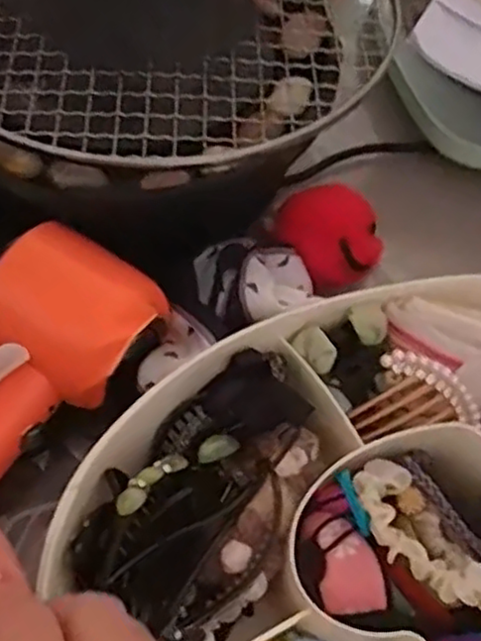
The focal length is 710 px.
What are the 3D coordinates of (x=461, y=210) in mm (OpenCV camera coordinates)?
(147, -73, 482)

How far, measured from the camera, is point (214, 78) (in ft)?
1.189

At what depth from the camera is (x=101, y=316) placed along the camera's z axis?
324 millimetres

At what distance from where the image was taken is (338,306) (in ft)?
1.120

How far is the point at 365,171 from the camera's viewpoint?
47.5cm

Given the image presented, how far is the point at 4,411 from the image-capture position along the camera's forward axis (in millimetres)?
324

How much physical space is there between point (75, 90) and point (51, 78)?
1.5 centimetres

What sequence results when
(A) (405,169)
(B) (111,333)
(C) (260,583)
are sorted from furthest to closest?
1. (A) (405,169)
2. (B) (111,333)
3. (C) (260,583)

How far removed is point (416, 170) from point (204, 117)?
18.9cm

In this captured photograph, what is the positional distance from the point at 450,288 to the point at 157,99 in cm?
17.1

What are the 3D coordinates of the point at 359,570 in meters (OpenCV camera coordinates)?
(0.049, 0.103, 0.294)

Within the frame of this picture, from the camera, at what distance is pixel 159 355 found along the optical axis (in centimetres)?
34.9

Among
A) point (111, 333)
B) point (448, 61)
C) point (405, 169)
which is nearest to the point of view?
point (111, 333)

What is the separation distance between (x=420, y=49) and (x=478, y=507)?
262 millimetres

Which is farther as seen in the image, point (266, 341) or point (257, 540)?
point (266, 341)

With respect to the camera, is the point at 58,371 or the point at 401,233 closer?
the point at 58,371

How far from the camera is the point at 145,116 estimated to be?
34.6 cm

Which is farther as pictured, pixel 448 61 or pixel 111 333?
pixel 448 61

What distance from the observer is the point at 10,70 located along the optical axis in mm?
358

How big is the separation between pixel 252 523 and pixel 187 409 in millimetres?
61

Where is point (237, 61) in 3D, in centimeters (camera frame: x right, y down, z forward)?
(-0.2, -13.6, 37.5)

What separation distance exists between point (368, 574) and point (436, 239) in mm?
247

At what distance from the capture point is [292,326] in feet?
1.112
